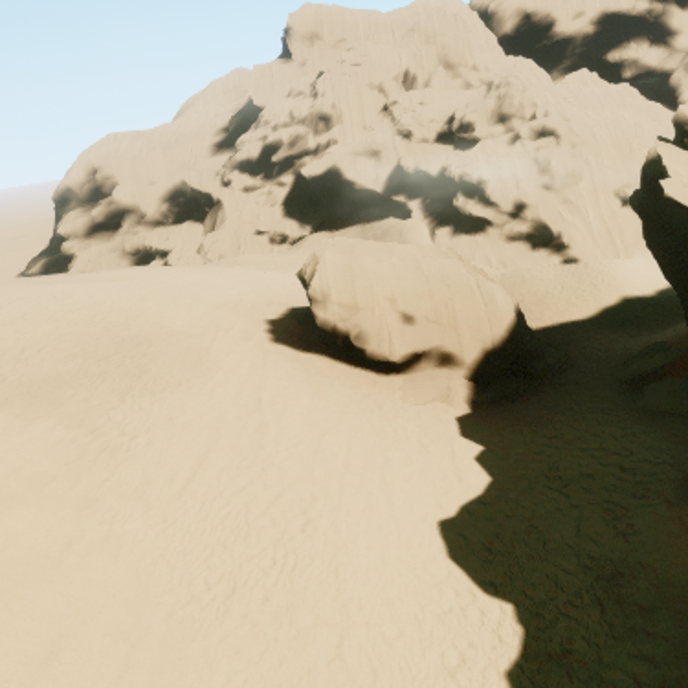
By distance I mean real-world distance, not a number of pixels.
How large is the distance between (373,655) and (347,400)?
985 cm

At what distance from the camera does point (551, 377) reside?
78.6 ft

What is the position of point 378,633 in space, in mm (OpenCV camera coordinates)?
(716, 5649, 12245)

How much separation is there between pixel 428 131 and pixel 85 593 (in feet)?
158

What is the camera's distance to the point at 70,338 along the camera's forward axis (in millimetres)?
24471

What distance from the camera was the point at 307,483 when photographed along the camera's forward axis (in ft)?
53.0

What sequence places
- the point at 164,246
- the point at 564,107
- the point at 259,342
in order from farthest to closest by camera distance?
the point at 164,246 → the point at 564,107 → the point at 259,342

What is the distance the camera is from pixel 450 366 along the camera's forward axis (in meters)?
23.1

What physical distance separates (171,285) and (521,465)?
2440cm

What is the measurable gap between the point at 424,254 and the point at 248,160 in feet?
135

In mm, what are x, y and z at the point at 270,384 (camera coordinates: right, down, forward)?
(-2590, 1340, 21365)

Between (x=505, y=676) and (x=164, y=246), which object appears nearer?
(x=505, y=676)

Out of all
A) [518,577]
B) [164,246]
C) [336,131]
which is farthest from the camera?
[164,246]

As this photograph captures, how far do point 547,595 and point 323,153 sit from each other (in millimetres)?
54013

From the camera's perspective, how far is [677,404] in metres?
19.4

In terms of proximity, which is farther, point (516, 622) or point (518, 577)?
point (518, 577)

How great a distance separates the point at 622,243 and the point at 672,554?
2774 centimetres

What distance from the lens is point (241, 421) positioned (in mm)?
18722

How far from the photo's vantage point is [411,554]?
1420cm

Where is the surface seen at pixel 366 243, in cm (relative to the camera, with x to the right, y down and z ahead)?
(107, -489, 2752)

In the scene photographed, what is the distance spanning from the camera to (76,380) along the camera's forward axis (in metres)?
20.8

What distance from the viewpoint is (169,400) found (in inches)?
769
